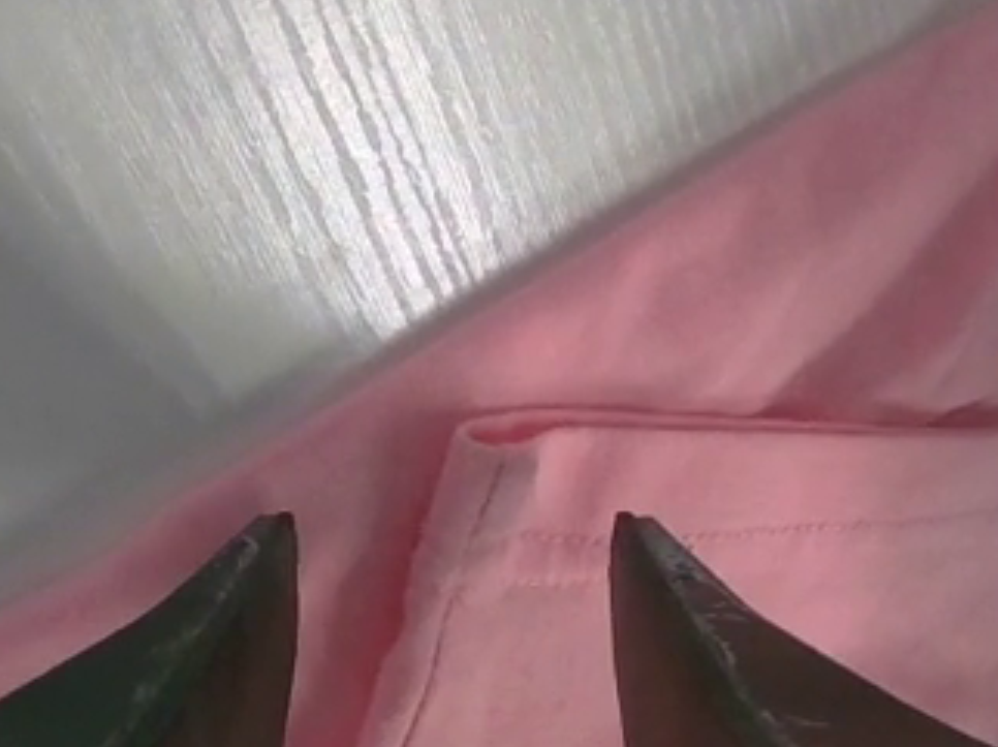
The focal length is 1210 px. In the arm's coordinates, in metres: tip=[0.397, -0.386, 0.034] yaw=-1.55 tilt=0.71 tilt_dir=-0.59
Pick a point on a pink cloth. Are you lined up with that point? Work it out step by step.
Pink cloth: pixel (953, 351)
Where the gripper would land if lowered vertically: (393, 496)
Error right in the image ≈ 0.091 m
Error up in the image ≈ 0.009 m
Image right, in the arm's axes = (cos(yaw), sin(yaw)) = (cos(-1.55), sin(-1.55)) = (0.021, -1.000)
Image up, in the arm's axes = (-sin(yaw), cos(yaw)) = (1.000, 0.021)
Move = error right × image right + error up × image up = 0.091 × (0.021, -1.000) + 0.009 × (1.000, 0.021) = (0.011, -0.091) m
New position = tip + move = (0.397, -0.386) + (0.011, -0.091) = (0.408, -0.477) m
Length of the move = √(0.011² + (-0.091)²) = 0.092 m
Lined up (within 0.02 m)? 0.092 ≥ 0.02, so no
